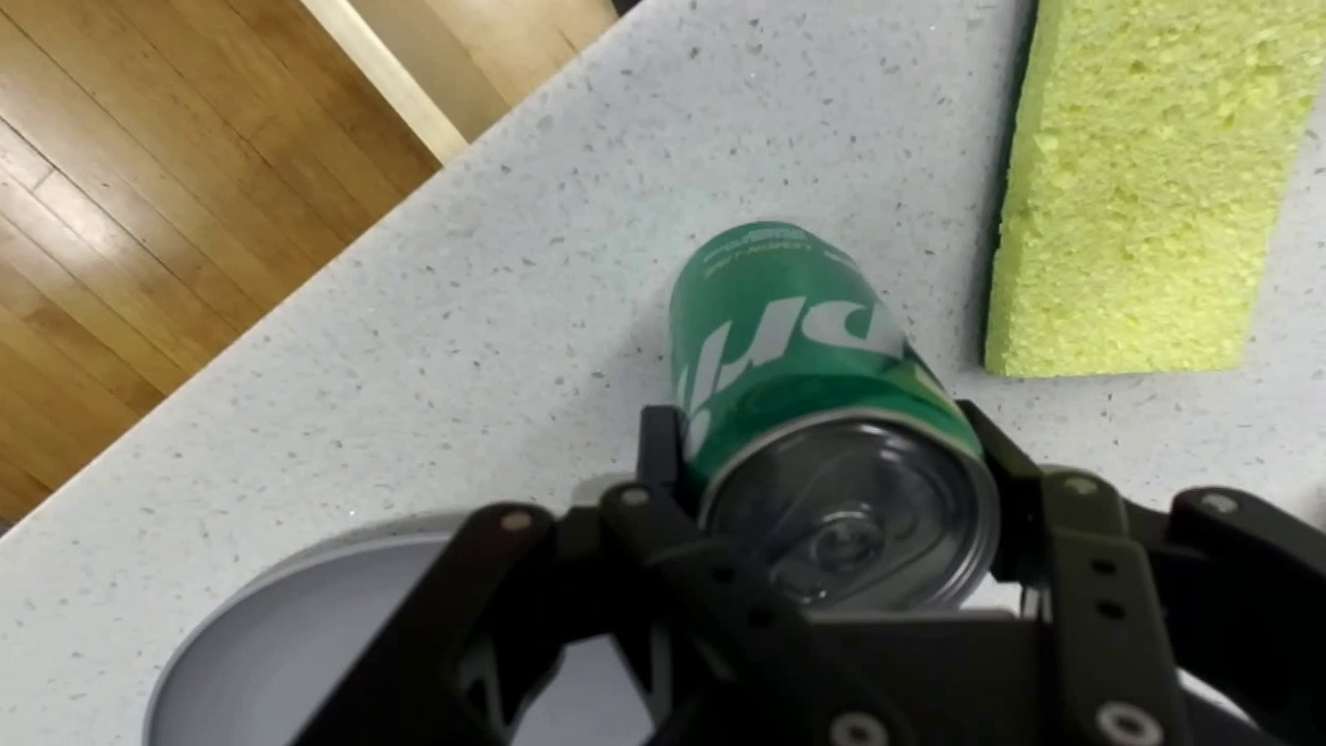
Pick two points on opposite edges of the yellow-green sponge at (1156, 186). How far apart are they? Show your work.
Physical size ≈ 7.0 cm
Edges: (1008, 165), (1279, 205)
Apparent size = √((1279 - 1008)² + (205 - 165)²) = 274 px
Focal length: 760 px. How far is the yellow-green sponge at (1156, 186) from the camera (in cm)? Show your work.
Depth = focal length × physical size / apparent size = 760 × 7.0 / 274 = 19.4 cm
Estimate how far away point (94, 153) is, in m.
1.09
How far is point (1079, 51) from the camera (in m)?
0.18
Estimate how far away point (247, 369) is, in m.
0.22
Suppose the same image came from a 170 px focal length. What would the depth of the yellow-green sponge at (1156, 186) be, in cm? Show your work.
Depth = focal length × physical size / apparent size = 170 × 7.0 / 274 = 4.3 cm
